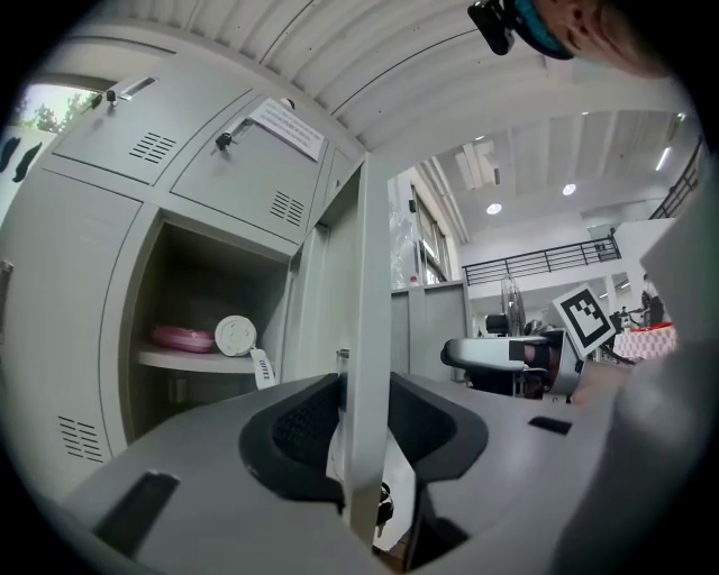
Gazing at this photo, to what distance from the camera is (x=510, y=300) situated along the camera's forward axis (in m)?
1.09

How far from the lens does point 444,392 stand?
2.82 inches

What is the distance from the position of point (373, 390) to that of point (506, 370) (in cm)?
13.9

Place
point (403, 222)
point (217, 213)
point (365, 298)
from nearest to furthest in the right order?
point (365, 298), point (217, 213), point (403, 222)

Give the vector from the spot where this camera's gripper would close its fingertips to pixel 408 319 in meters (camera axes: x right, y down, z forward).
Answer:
(0.127, 0.037, 0.347)

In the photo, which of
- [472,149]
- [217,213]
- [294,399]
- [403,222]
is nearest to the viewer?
[294,399]

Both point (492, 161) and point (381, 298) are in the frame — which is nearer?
point (381, 298)

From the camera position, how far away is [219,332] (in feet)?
0.95

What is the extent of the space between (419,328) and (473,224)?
5938 millimetres

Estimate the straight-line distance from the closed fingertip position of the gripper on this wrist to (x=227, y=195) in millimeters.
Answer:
345

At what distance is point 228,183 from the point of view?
233 mm

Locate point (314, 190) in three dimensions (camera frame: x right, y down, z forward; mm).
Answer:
(-115, -245, 387)

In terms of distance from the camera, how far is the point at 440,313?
1.348 ft

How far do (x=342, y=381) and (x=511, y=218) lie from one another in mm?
6285

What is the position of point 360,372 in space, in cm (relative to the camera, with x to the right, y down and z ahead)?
(0.0, 4.7, 8.7)

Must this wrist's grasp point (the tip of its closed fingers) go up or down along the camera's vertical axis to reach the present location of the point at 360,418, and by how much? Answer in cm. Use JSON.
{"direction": "down", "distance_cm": 2.2}

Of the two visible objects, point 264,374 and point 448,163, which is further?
point 448,163

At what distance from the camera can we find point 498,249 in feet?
13.97

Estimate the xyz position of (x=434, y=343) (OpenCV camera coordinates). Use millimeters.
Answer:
(190, 143, 400)

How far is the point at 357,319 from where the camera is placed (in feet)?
0.31

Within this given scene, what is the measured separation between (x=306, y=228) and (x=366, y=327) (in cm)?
32.7

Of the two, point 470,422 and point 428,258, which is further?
point 428,258

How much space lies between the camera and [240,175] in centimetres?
25.1

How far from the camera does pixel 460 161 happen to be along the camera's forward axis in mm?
3188

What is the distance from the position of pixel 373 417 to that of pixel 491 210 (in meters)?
6.03

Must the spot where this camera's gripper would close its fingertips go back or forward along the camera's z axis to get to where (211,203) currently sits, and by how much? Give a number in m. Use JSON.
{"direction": "forward", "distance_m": 0.102}

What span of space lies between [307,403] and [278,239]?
0.31 metres
